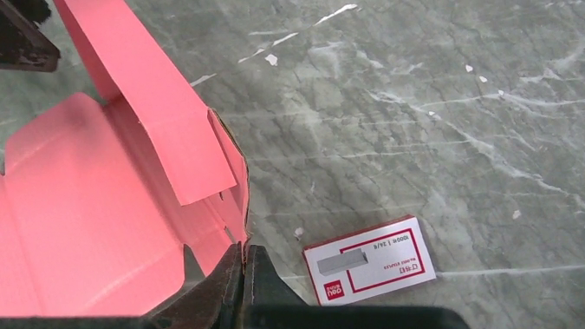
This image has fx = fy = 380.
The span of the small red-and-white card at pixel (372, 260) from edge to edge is 0.038 meters.
